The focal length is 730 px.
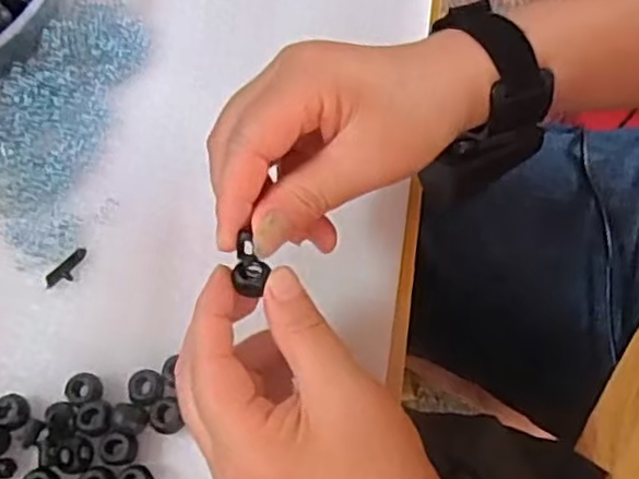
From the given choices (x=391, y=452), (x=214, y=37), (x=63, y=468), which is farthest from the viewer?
(x=214, y=37)

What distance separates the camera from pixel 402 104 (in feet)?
1.031

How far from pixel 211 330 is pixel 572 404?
0.282 metres

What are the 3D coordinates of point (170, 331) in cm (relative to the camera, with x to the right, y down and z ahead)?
(-7.7, 4.8, 38.8)

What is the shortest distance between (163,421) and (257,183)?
0.134m

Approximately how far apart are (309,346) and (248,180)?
0.074 m

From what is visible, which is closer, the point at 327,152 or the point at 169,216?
the point at 327,152

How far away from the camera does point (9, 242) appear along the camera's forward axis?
0.412 m

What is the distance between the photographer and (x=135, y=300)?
397 mm

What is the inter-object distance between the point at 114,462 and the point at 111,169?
0.164 meters

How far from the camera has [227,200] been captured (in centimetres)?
30.9

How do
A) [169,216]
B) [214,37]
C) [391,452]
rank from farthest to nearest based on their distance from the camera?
[214,37] > [169,216] > [391,452]

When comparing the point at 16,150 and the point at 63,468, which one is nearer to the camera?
the point at 63,468

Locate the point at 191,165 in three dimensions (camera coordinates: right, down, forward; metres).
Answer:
(-0.073, -0.043, 0.426)

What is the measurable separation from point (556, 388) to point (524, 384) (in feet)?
0.074

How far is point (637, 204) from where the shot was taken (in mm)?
438

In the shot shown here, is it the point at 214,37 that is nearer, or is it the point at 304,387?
the point at 304,387

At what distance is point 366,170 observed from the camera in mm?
316

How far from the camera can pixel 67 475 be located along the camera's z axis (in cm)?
35.6

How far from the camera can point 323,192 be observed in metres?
0.312

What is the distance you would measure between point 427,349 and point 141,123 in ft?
0.823

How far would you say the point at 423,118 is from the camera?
0.320 m

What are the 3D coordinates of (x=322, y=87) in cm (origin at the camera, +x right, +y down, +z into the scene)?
(0.2, -6.3, 30.3)
